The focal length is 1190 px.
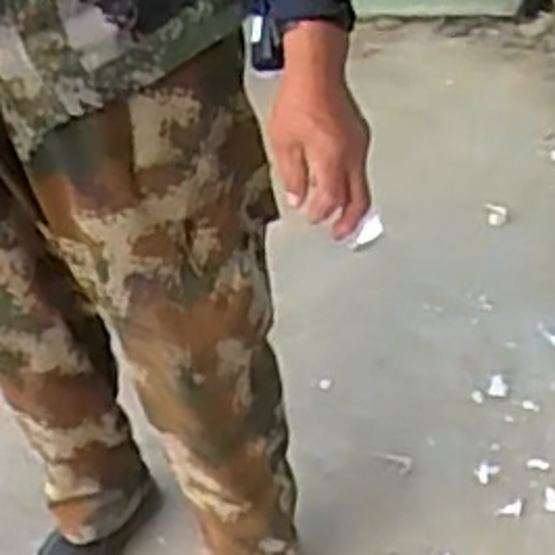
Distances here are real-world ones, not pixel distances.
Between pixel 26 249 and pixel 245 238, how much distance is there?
25.9cm

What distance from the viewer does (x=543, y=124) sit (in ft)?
8.824

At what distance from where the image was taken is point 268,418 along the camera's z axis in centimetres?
155.2

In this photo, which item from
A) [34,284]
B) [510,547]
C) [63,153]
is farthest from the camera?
[510,547]

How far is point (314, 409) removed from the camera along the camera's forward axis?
203.3cm

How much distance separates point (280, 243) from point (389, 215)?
451 mm

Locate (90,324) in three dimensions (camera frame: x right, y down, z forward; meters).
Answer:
(-0.244, 0.062, 1.541)

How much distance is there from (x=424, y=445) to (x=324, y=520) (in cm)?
23.3

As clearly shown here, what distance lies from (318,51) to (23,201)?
404 millimetres

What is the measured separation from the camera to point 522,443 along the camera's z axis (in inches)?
76.85

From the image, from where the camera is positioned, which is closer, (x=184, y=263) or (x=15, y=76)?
(x=15, y=76)

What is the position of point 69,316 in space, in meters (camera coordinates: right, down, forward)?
(-0.258, 0.048, 1.464)

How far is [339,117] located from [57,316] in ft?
1.706

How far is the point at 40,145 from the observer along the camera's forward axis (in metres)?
1.220

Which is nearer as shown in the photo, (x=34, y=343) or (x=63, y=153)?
(x=63, y=153)

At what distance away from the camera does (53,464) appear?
1.617 m

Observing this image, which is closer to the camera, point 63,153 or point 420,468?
point 63,153

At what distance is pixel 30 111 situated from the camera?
1.188 metres

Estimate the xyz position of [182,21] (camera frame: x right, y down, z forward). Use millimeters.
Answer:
(-95, -256, 1176)

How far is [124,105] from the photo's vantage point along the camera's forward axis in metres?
1.205

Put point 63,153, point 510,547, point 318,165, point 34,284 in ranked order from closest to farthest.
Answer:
point 318,165 < point 63,153 < point 34,284 < point 510,547

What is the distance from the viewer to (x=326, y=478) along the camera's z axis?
190.0cm

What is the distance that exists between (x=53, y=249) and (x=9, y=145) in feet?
0.592
